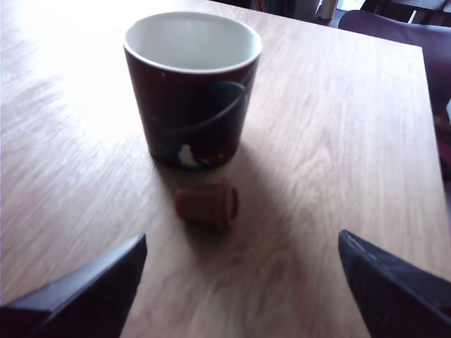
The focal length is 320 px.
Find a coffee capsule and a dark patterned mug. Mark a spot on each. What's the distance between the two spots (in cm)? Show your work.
Coffee capsule: pixel (206, 205), depth ≈ 17.6 cm
Dark patterned mug: pixel (192, 88), depth ≈ 16.9 cm
Offset across the image ≈ 6.3 cm
Depth offset = 17.6 - 16.9 = 0.7 cm
Straight-line distance = sqrt(offset across the image^2 + depth offset^2) = sqrt(6.3^2 + 0.7^2) = 6.3 cm
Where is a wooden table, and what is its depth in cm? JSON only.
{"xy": [331, 141], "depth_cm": 26.0}
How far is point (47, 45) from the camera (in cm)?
33.3
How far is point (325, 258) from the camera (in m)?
0.183
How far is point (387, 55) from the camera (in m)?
0.387
